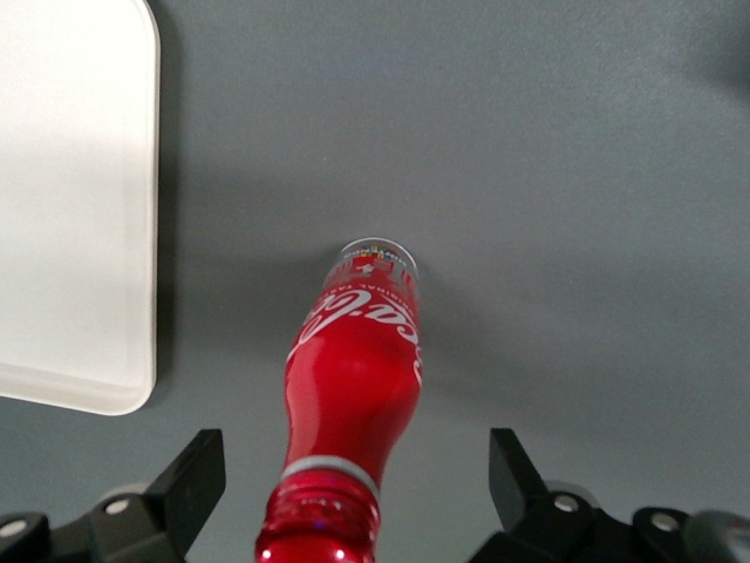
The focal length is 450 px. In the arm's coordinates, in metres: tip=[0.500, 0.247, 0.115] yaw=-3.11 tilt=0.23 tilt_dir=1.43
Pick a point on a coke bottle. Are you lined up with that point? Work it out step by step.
Coke bottle: pixel (353, 381)
Where the gripper would land: (373, 295)
Error right in the image ≈ 0.002 m
Error up in the image ≈ 0.025 m (measured in the arm's xy plane; from this camera angle, the point appears below the landing spot)
Image right, in the arm's axes = (cos(yaw), sin(yaw)) = (cos(-3.11), sin(-3.11)) = (-1.000, -0.032)
Image up, in the arm's axes = (-sin(yaw), cos(yaw)) = (0.032, -1.000)
Move = error right × image right + error up × image up = 0.002 × (-1.000, -0.032) + 0.025 × (0.032, -1.000) = (-0.001, -0.025) m
Goal = tip + move = (0.500, 0.247) + (-0.001, -0.025) = (0.499, 0.222) m
Length of the move = √((-0.001)² + (-0.025)²) = 0.025 m
Lined up (within 0.02 m)? 0.025 ≥ 0.02, so no
